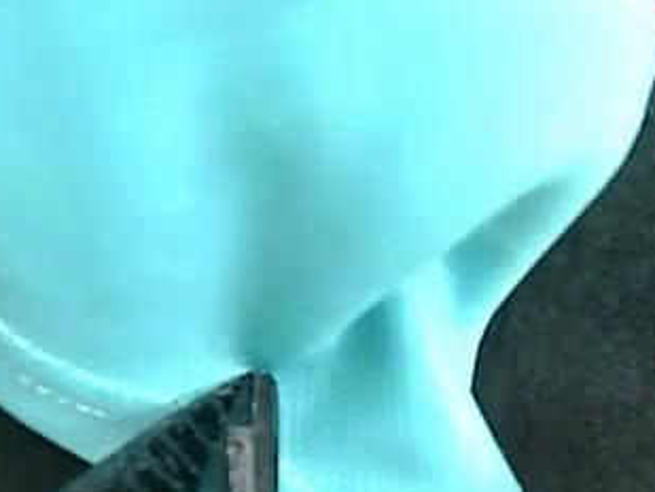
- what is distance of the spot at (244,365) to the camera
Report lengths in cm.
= 13.1
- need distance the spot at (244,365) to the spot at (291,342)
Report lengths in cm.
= 0.7
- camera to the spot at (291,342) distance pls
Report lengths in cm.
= 13.0
